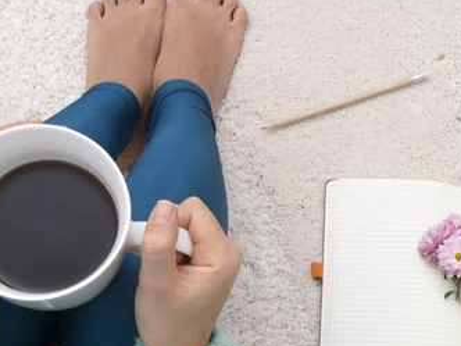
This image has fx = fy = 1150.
How far back from the lens is the wooden pencil at (349, 100)?
106.9 centimeters or so.
The point at (104, 68): more than 200 centimeters from the lens or not? Return a boolean.
false
More than 43 centimeters between the camera and the point at (260, 78)? Return a boolean.
true
Compute the depth of the point at (261, 214) in camera coordinates.
Depth: 105.9 centimeters.
From this vantage point, how far off is the point at (264, 202)?
Close to 106.0 centimeters.
